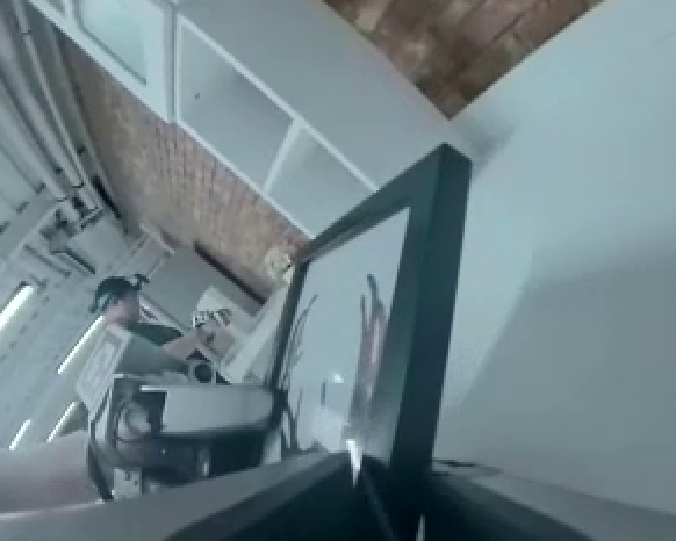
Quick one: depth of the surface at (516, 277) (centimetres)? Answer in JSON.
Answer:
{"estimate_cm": 25.7}
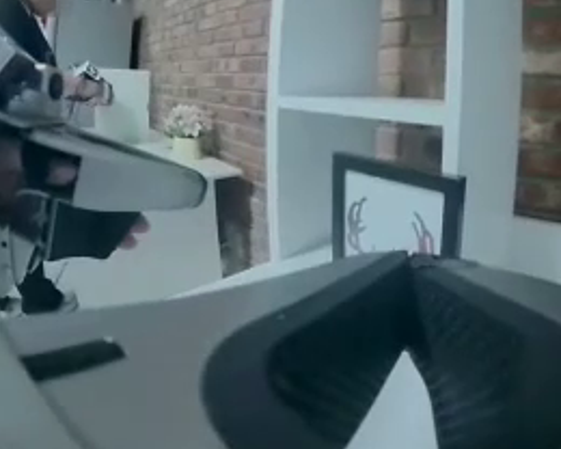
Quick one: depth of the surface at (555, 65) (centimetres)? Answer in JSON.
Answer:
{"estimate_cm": 34.4}
